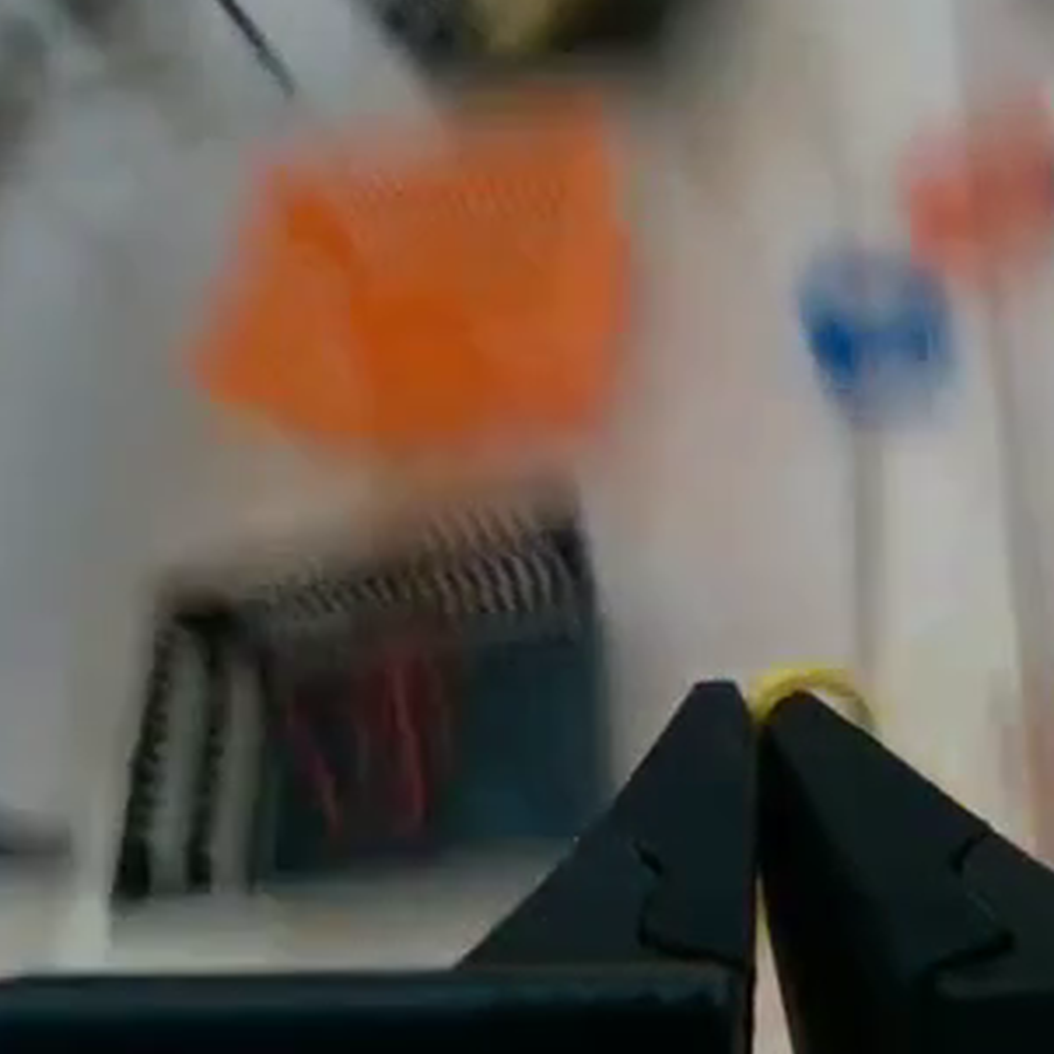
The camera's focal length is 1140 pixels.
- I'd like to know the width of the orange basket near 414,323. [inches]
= 6.2
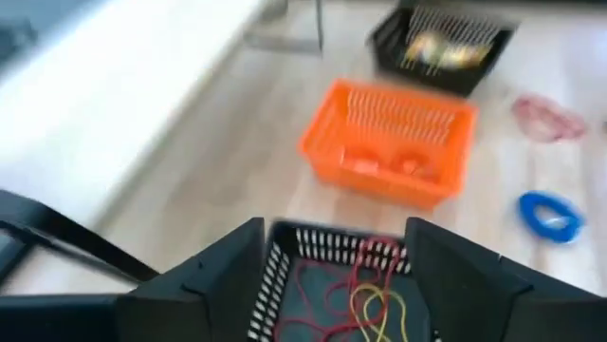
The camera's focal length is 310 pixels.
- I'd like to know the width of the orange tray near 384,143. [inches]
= 6.1
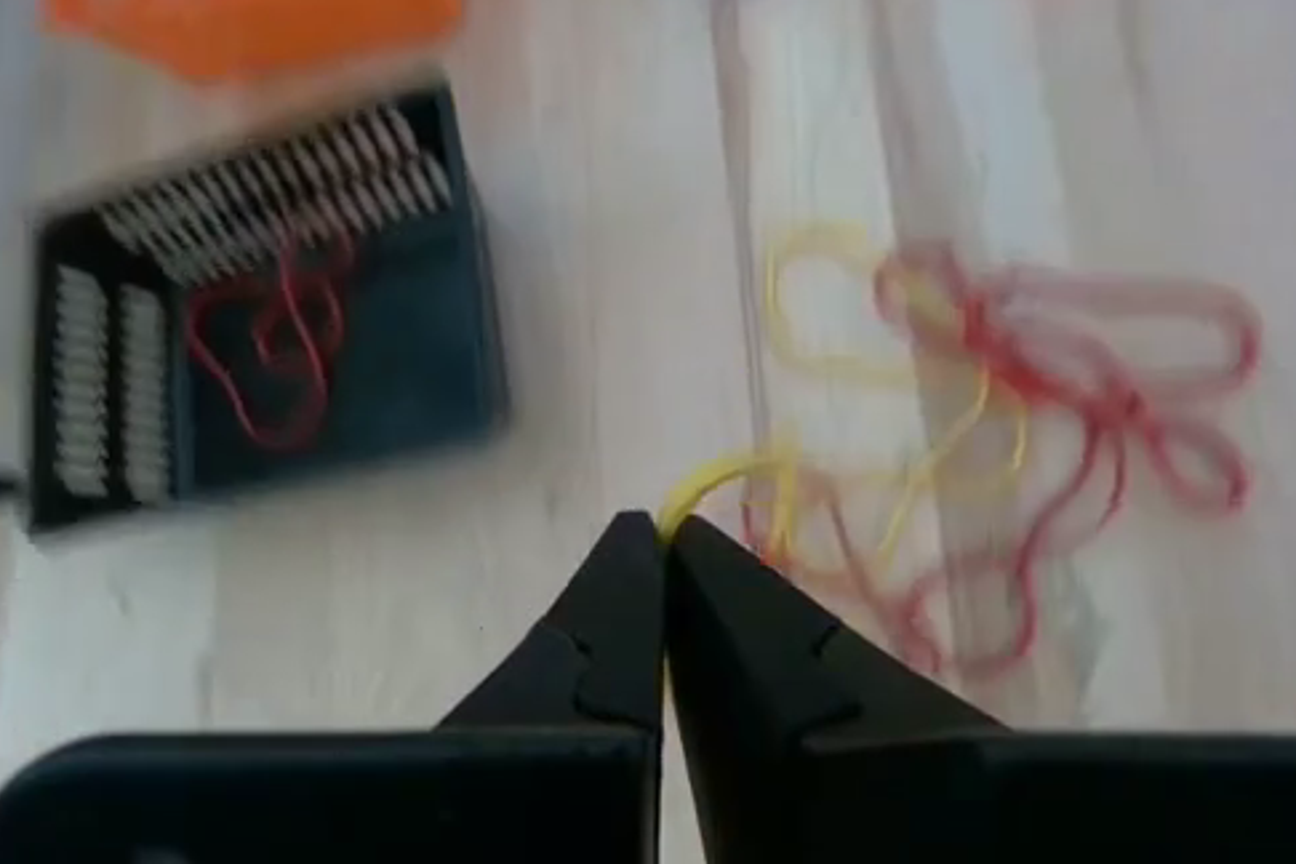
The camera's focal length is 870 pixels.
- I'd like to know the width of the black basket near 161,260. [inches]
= 4.3
